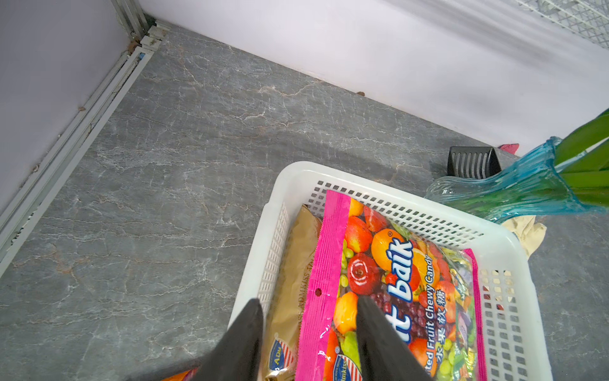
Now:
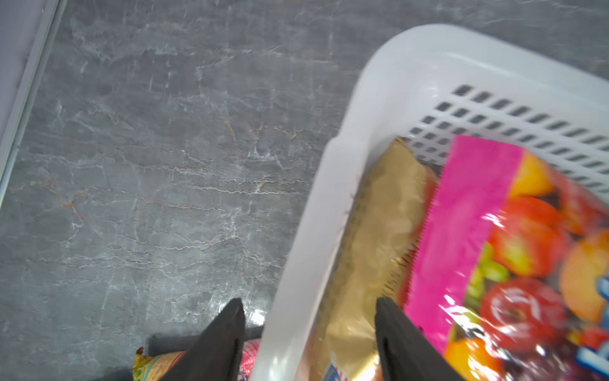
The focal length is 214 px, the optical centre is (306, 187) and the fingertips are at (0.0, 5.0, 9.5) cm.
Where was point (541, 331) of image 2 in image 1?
[371, 279]
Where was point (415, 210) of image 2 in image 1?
[313, 241]
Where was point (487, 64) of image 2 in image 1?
[323, 174]
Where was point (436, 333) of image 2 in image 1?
[330, 294]
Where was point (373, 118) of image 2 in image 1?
[283, 193]
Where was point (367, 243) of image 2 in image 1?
[291, 264]
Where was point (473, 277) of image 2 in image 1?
[342, 258]
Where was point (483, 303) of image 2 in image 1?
[347, 270]
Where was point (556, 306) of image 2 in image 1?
[373, 265]
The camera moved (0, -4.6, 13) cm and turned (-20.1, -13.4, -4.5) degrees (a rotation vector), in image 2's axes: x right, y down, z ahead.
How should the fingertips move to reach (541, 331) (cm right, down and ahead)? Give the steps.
Match in image 1: (371, 279)
Lens distortion: small
With the camera's turn undone = (371, 279) rotated by (20.1, 13.4, 4.5) degrees = (417, 210)
Parallax in x = 417 - 541 = -124 px
Pixels from centre = 417 - 306 = 111 px
Depth = (focal length * move right - pixels from centre * move ahead) / parallax = (214 * 0 - 111 * 13) / (-124) = (0 - 1443) / (-124) = -1443 / (-124) = 11.6 cm
Right of the camera: about 12.8 cm
Down from the camera: about 7.4 cm
From the fingertips = (right, down, depth) - fingertips = (12.8, 7.4, 11.6) - (0.0, 5.0, 9.5) = (12.8, 2.4, 2.1) cm
Between the fingers? no
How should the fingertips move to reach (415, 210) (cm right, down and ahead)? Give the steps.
Match in image 1: (313, 241)
Lens distortion: small
With the camera's turn undone = (313, 241) rotated by (20.1, 13.4, 4.5) degrees = (363, 167)
Parallax in x = 363 - 415 = -52 px
Pixels from centre = 363 - 306 = 57 px
Depth = (focal length * move right - pixels from centre * move ahead) / parallax = (214 * 0 - 57 * 13) / (-52) = (0 - 741) / (-52) = -741 / (-52) = 14.2 cm
Right of the camera = (x - centre x) * depth / focal length = (415 - 306) * 14.2 / 214 = 7.2 cm
Down from the camera = (y - centre y) * depth / focal length = (210 - 187) * 14.2 / 214 = 1.5 cm
From the fingertips = (right, down, depth) - fingertips = (7.2, 1.5, 14.2) - (0.0, 5.0, 9.5) = (7.2, -3.5, 4.7) cm
Between the fingers? no
